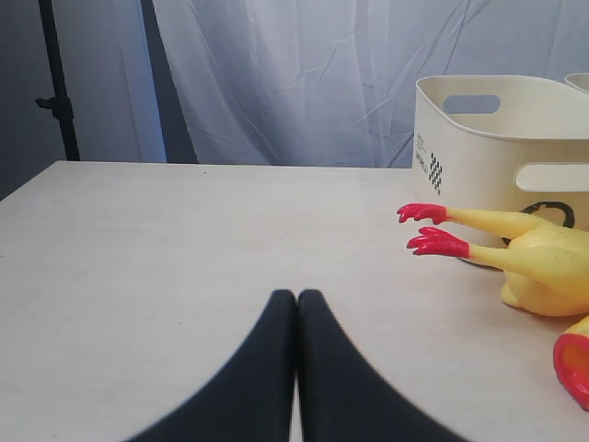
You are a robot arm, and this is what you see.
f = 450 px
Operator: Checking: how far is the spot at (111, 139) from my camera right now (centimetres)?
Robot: 109.4
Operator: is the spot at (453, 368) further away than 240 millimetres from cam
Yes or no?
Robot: yes
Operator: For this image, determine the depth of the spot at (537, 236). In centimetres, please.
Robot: 38.3
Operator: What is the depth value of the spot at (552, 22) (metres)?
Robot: 0.712
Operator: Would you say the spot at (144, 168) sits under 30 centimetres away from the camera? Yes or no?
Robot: no
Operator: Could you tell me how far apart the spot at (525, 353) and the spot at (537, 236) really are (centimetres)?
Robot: 9.6
